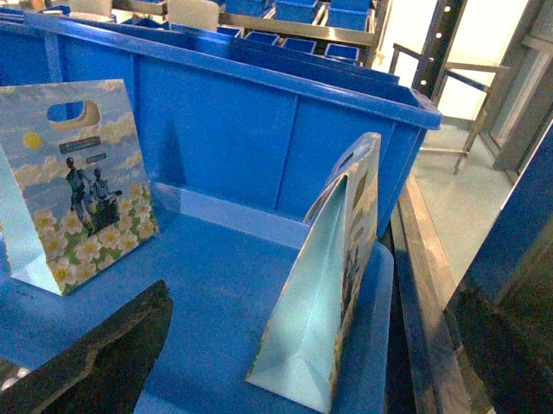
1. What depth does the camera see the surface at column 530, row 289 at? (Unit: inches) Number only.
8.8
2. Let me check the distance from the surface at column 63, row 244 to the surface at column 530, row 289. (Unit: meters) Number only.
0.334
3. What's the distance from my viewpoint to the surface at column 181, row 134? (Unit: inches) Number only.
16.1
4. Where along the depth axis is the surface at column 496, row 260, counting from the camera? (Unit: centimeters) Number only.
23.4
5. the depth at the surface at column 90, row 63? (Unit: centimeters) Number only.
40.0
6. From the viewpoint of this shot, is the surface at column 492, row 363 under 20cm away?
yep
